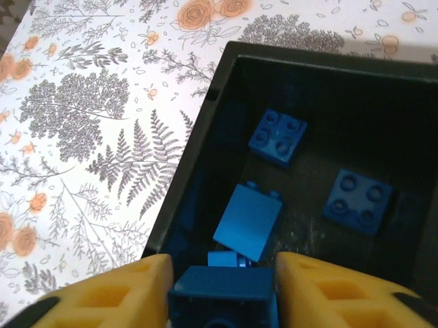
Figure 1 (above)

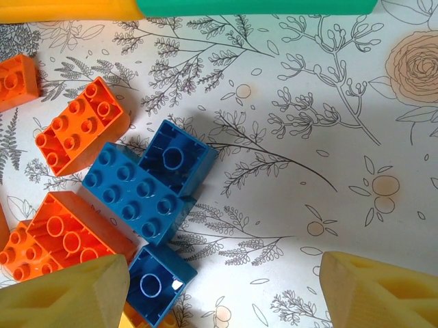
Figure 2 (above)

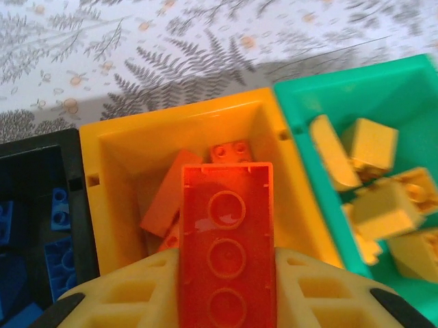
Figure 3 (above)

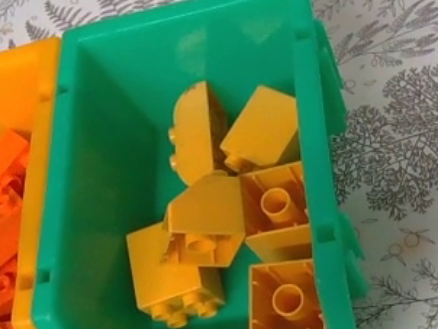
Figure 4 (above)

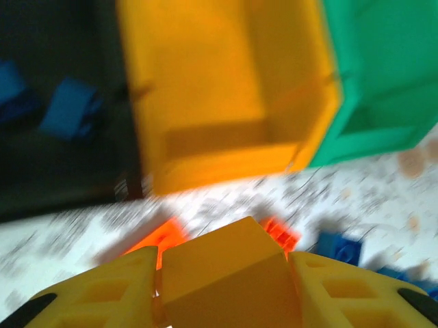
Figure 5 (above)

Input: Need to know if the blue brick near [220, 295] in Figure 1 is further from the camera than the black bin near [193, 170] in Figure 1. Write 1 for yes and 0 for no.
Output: 0
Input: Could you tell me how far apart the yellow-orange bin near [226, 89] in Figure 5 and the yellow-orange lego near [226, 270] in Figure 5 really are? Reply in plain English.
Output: Somewhere around 0.176 m.
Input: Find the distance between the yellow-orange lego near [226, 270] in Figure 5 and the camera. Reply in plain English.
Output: 0.074 m, roughly.
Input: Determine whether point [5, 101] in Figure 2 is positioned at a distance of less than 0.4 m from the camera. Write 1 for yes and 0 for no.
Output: 1
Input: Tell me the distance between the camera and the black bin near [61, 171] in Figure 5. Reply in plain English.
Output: Estimated at 0.184 m.
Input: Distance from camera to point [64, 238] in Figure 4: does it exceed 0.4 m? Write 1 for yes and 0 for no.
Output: 0
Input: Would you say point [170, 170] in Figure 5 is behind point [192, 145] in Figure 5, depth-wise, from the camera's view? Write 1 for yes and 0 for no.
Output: 0
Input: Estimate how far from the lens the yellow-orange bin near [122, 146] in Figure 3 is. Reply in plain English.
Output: 0.168 m.
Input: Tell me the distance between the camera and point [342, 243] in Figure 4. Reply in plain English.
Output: It's about 0.193 m away.
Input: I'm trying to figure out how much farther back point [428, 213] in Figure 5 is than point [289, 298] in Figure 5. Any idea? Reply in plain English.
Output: It's 0.210 m deeper.
